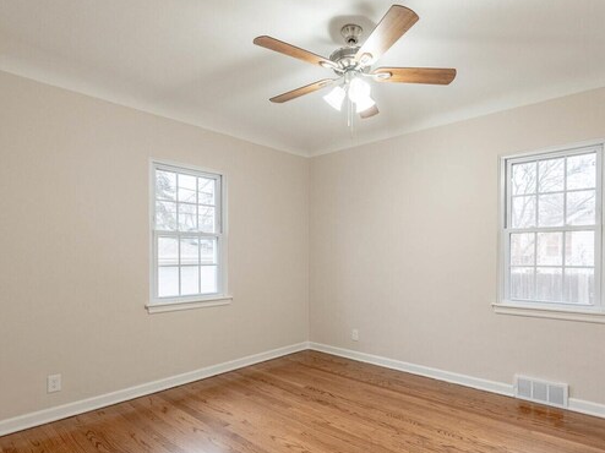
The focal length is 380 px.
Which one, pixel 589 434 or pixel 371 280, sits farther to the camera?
pixel 371 280

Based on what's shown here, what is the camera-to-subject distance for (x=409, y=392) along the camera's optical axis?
3.26 m

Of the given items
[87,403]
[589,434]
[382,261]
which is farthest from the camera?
[382,261]

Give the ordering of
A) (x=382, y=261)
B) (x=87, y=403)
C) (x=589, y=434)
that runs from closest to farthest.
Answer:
1. (x=589, y=434)
2. (x=87, y=403)
3. (x=382, y=261)

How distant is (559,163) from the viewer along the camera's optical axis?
3047 mm

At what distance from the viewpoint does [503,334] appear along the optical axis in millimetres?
3185

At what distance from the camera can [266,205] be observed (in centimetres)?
450

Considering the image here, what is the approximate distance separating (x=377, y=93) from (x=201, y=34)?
1485mm

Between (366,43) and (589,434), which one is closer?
(366,43)

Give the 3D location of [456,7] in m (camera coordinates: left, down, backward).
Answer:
(-0.86, -1.21, -2.10)

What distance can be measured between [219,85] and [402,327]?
290 centimetres

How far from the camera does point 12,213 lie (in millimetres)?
2826

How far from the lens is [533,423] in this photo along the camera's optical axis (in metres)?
2.59

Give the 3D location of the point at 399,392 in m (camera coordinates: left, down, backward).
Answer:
(-0.88, 1.49, -3.27)

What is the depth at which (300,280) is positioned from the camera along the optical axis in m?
4.83

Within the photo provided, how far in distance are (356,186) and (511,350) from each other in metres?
2.33

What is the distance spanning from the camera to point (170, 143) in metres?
3.70

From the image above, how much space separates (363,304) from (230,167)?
83.1 inches

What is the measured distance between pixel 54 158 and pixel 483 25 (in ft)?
10.2

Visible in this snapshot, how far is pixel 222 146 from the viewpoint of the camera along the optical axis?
4097 mm

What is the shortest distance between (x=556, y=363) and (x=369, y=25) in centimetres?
290

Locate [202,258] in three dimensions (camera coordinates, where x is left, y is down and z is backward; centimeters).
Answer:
(101, 34, -397)

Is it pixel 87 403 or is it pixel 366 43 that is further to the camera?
pixel 87 403
